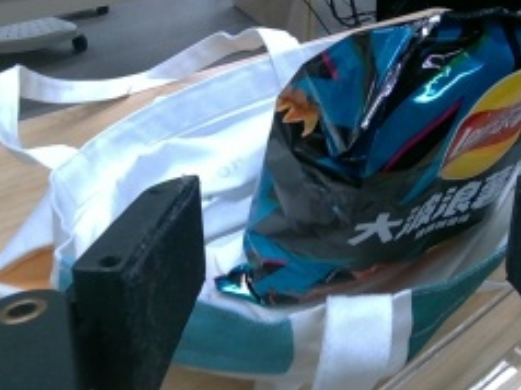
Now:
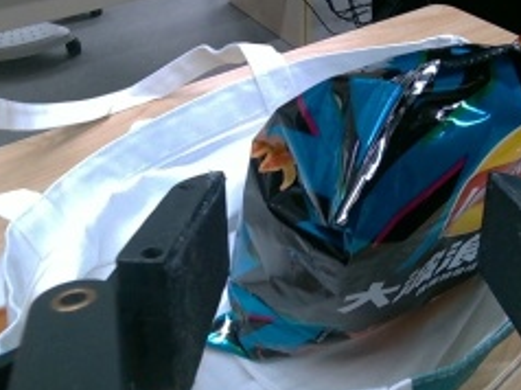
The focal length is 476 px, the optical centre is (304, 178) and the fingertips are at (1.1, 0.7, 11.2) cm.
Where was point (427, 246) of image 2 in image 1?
[426, 183]
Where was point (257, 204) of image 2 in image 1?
[280, 152]
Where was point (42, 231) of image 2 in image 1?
[79, 181]
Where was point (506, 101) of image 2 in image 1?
[496, 54]
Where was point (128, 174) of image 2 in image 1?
[152, 140]
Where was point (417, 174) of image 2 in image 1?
[421, 110]
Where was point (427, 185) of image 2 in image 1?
[429, 121]
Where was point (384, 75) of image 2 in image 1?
[398, 25]
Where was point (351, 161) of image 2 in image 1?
[369, 95]
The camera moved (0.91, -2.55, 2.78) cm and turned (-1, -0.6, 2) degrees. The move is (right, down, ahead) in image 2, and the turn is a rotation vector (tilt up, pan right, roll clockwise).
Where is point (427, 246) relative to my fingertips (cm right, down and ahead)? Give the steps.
In image 1: (426, 183)
Lens distortion: small
Corrected for the turn = (426, 183) rotated by (1, 0.6, -2) degrees = (431, 170)
Shift in y = 170 - 246 = -76 px
Pixels from centre = 170 - 178 = -8 px
Depth = (focal length · move down - pixels from centre · move ahead) / shift = (476 · (-2.55) - (-8) · 2.78) / (-76) = (-1213.8 - (-22.24)) / (-76) = -1191.56 / (-76) = 15.7 cm
Right of the camera = (x - centre x) · depth / focal length = (427 - 304) · 15.7 / 476 = 4.1 cm
Down from the camera = (y - centre y) · depth / focal length = (246 - 178) · 15.7 / 476 = 2.2 cm
From the fingertips = (right, down, depth) - fingertips = (4.1, 2.2, 15.7) - (1.1, 0.7, 11.2) = (3.0, 1.5, 4.5) cm
Between the fingers? no
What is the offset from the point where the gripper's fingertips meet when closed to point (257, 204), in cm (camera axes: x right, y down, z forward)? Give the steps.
In image 1: (280, 152)
Lens distortion: small
Corrected for the turn = (280, 152) rotated by (1, 0.6, -2) degrees = (284, 144)
Shift in y = 144 - 204 = -60 px
Pixels from centre = 144 - 178 = -34 px
Depth = (focal length · move down - pixels from centre · move ahead) / shift = (476 · (-2.55) - (-34) · 2.78) / (-60) = (-1213.8 - (-94.52)) / (-60) = -1119.28 / (-60) = 18.7 cm
Right of the camera = (x - centre x) · depth / focal length = (257 - 304) · 18.7 / 476 = -1.8 cm
Down from the camera = (y - centre y) · depth / focal length = (204 - 178) · 18.7 / 476 = 1.0 cm
From the fingertips = (right, down, depth) - fingertips = (-1.8, 1.0, 18.7) - (1.1, 0.7, 11.2) = (-2.9, 0.3, 7.5) cm
Between the fingers? no
